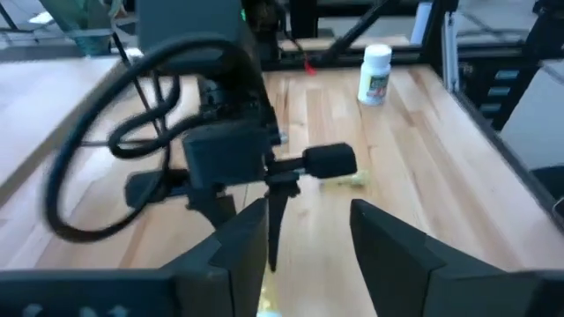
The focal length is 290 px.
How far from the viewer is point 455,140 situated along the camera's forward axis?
43.8cm

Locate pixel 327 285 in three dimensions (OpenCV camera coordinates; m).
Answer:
(0.043, 0.126, 0.287)

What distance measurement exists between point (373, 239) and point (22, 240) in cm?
43.9

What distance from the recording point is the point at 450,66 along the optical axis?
55.7 cm

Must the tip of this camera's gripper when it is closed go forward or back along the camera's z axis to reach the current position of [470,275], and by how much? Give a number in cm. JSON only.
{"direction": "back", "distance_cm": 5.7}

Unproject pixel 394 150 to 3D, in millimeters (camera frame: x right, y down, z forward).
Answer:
(165, -17, 429)

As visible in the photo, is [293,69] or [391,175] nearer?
[391,175]

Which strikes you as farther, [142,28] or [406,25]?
[406,25]

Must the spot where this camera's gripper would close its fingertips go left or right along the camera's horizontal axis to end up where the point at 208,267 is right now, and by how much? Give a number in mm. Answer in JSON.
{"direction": "left", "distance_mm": 26}

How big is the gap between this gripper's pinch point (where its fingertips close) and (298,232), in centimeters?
23.4

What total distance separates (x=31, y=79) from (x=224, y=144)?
325mm

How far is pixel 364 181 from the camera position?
0.38 meters

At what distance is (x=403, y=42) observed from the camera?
0.69 meters

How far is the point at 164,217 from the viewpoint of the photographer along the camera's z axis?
14.15 inches

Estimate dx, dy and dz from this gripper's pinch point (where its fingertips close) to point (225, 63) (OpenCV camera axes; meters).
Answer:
(-0.046, -0.078, 0.063)

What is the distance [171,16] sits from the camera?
0.16 metres

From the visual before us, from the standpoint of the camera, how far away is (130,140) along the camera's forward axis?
0.48 m

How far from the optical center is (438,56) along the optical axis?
59.6 cm

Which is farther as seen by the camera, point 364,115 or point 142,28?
point 364,115

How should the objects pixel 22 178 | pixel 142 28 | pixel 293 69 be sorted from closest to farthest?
pixel 142 28 → pixel 22 178 → pixel 293 69

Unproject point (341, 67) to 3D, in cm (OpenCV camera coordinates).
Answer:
(12.6, -20.8, 63.1)

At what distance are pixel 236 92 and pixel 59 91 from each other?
23.2 cm

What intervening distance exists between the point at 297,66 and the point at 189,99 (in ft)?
0.80

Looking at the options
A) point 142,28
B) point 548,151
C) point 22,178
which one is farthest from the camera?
point 548,151

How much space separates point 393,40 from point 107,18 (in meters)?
0.62

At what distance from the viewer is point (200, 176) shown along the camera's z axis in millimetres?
180

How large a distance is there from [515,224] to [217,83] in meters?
0.36
